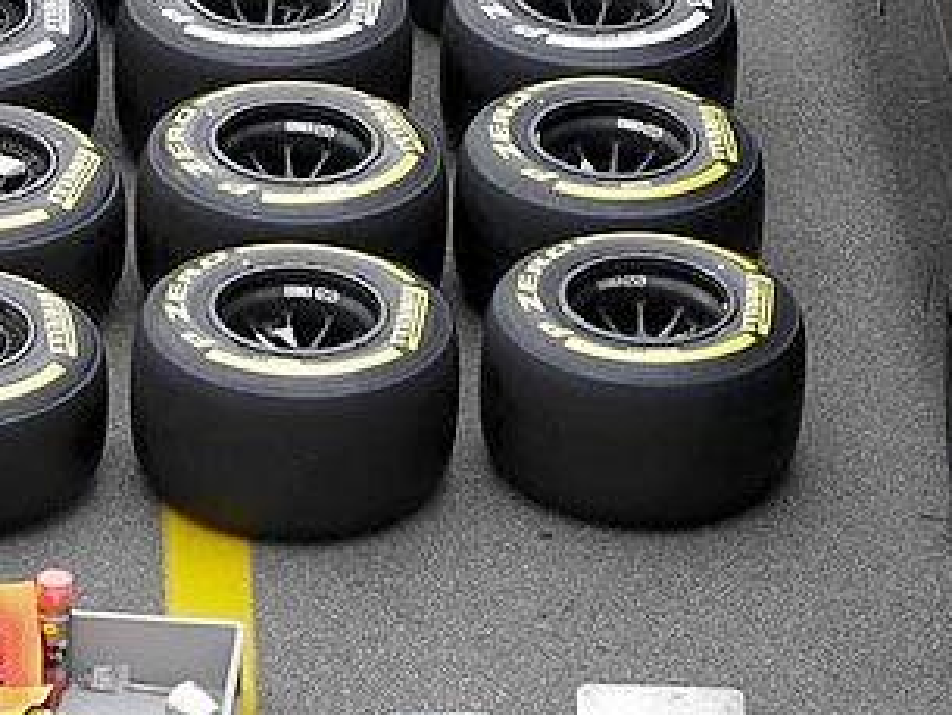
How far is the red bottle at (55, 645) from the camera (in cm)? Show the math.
Endpoints: (47, 569), (60, 701)
True size ~ 26.7 cm
Apparent size = sqrt((60 - 47)**2 + (701 - 569)**2) = 133 px
Focal length ~ 4340 px
Distance = focal length * true size / apparent size = 4340 * 26.7 / 133 = 871.3 cm
